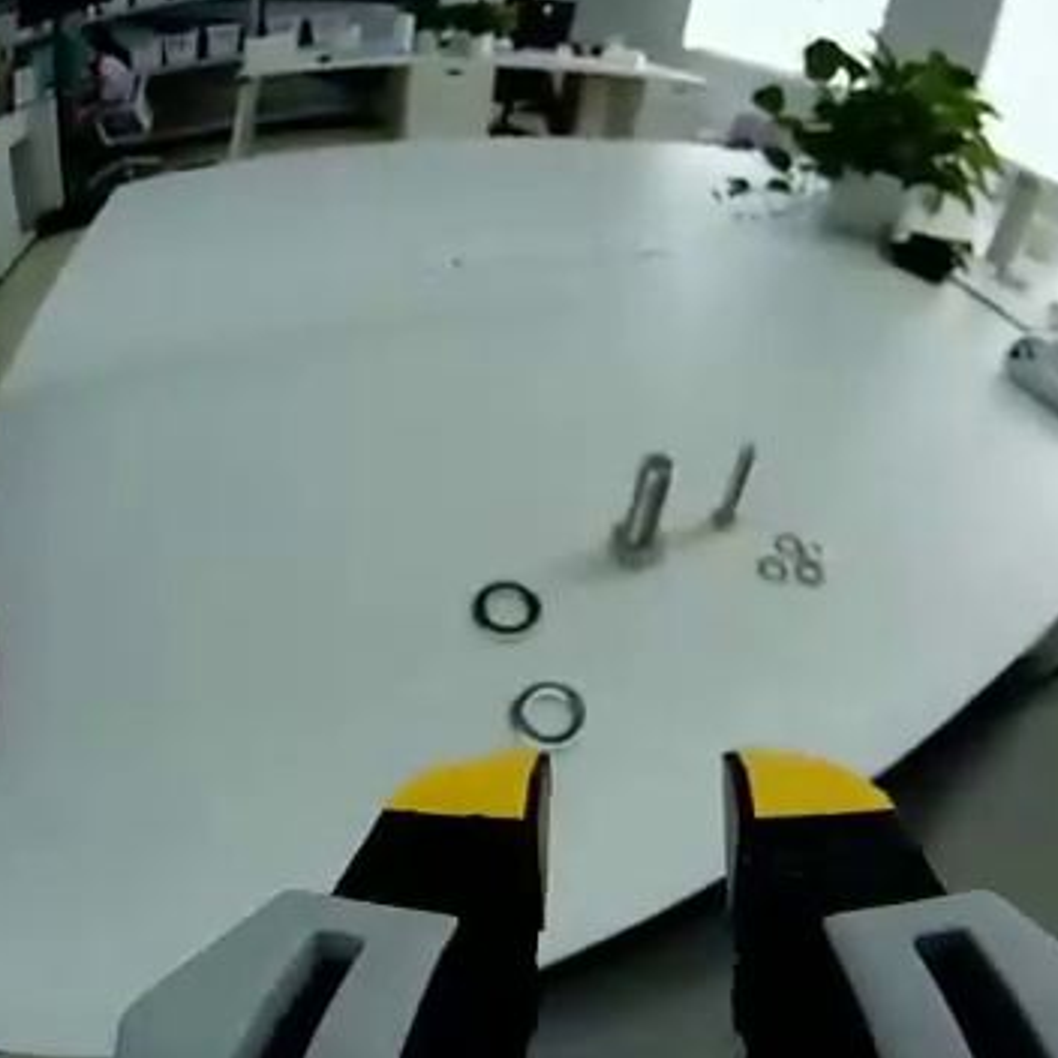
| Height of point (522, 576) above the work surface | 0.0 cm |
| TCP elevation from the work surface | 15.3 cm |
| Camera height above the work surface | 27.2 cm |
